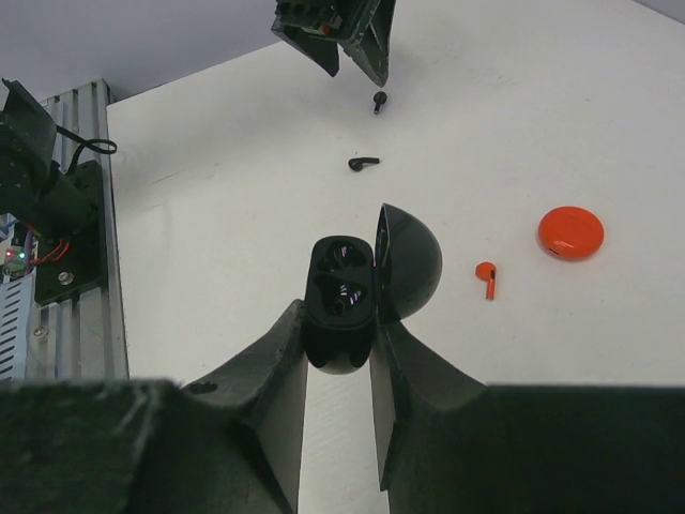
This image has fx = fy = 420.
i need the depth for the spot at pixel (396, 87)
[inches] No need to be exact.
Roughly 20 in.
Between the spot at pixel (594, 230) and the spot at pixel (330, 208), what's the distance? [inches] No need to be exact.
9 in or so.
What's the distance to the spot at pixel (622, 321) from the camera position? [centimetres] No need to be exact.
The spot at pixel (622, 321) sits about 31 cm away.
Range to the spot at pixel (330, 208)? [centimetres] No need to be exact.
Approximately 42 cm.
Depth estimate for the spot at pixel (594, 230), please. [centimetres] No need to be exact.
The camera is 33 cm from the spot at pixel (594, 230).
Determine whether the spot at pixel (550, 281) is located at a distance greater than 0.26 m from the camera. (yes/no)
Yes
